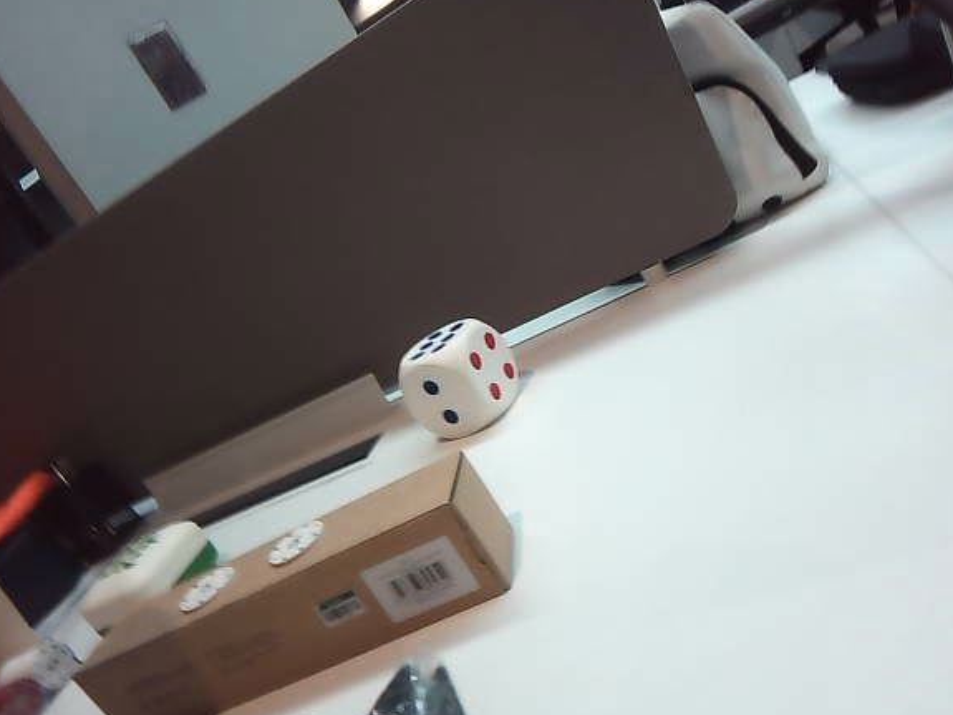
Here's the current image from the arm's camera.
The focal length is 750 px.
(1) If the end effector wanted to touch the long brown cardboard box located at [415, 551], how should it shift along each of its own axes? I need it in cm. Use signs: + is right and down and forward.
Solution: [-4.1, 23.1, 25.3]
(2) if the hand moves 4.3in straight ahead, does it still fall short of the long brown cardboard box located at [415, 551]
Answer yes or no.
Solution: yes
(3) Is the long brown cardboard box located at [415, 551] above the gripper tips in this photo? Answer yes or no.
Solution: yes
